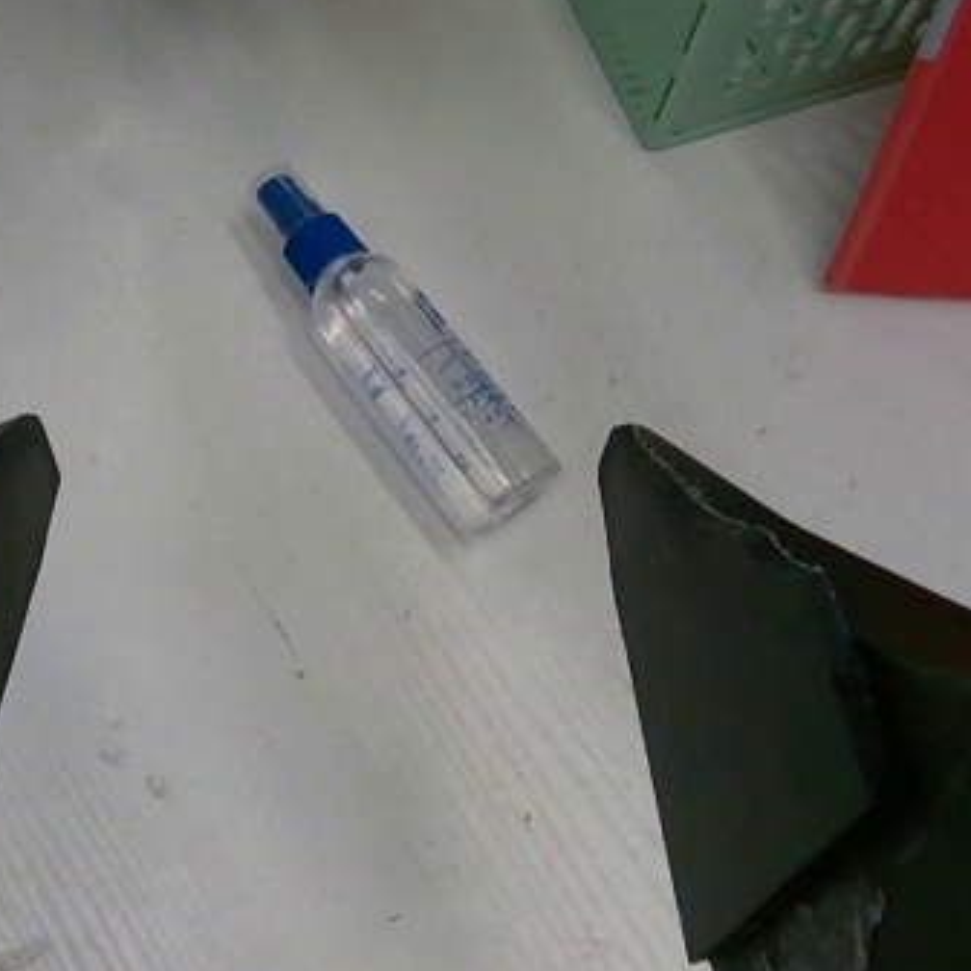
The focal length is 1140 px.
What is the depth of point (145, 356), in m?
0.358
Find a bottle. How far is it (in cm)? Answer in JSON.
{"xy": [440, 411], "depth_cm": 33.6}
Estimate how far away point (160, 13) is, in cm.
41.4
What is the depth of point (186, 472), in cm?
34.3
